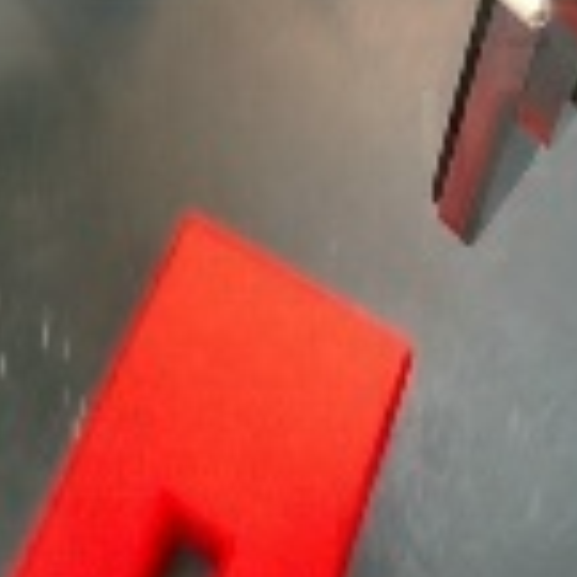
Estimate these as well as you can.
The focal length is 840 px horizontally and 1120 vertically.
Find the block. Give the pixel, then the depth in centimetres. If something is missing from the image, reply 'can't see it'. 184,526, 19.6 centimeters
